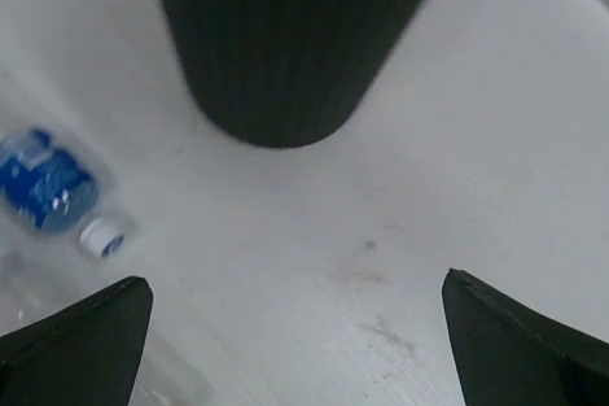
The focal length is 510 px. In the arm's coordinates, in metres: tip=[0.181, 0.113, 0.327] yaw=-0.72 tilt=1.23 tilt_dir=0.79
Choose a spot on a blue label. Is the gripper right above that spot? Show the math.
Blue label: pixel (35, 175)
Where the gripper would land: (255, 365)
Offset right in the image ≈ -0.176 m
Offset up in the image ≈ 0.134 m
Image right, in the arm's axes = (cos(yaw), sin(yaw)) = (cos(-0.72), sin(-0.72)) = (0.752, -0.659)
Image up, in the arm's axes = (-sin(yaw), cos(yaw)) = (0.659, 0.752)
Move = offset right × image right + offset up × image up = -0.176 × (0.752, -0.659) + 0.134 × (0.659, 0.752) = (-0.044, 0.217) m
Goal = tip + move = (0.181, 0.113) + (-0.044, 0.217) = (0.137, 0.330) m
Length of the move = √((-0.044)² + 0.217²) = 0.221 m
Lined up (within 0.02 m)? 0.221 ≥ 0.02, so no
